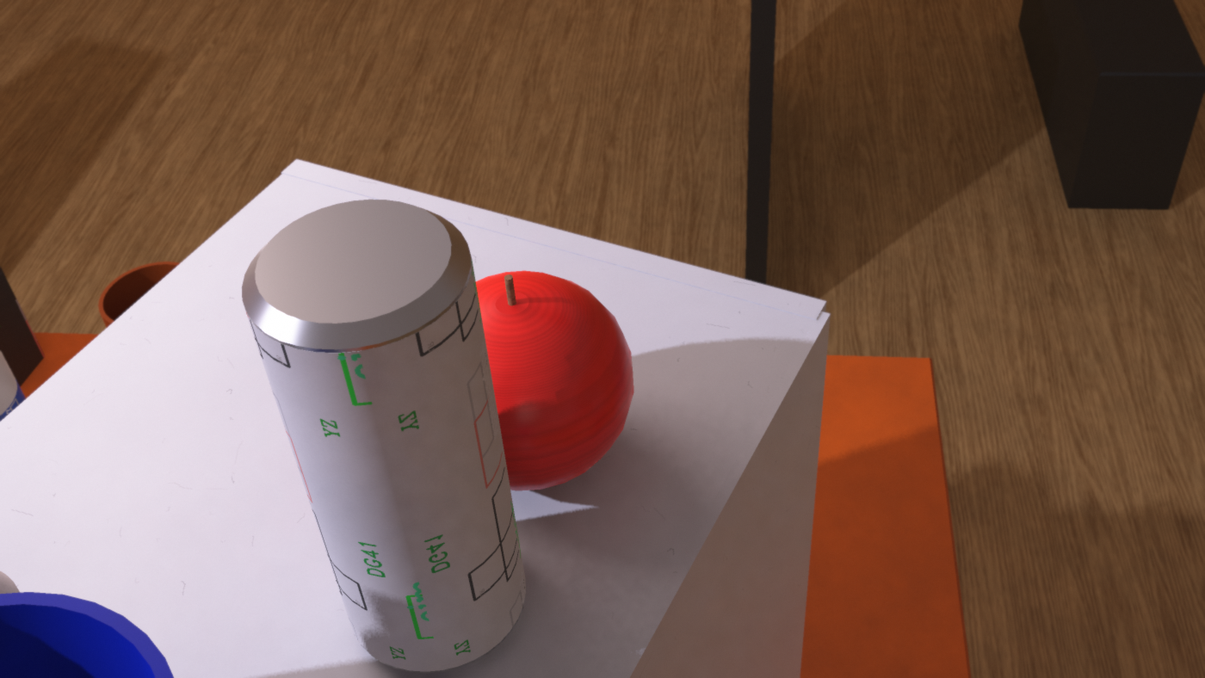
Measured point to point, the can seen at (393, 426) and the spot at pixel (699, 298) are 21cm apart.
The spot at pixel (699, 298) is more remote from the camera than the can seen at (393, 426) by 19cm.
From the viewpoint of this photo, the spot at pixel (875, 241) is 229cm away.
Between the spot at pixel (1185, 656) and the spot at pixel (103, 565), the one closer to the camera is the spot at pixel (103, 565).
Along the camera's viewing axis, the spot at pixel (1109, 339) is 206cm out.
Depth-wise, of the spot at pixel (183, 86) and the spot at pixel (18, 315), the nearer is the spot at pixel (18, 315).
Going straight from the spot at pixel (183, 86) to the spot at pixel (875, 241) covers 159cm.
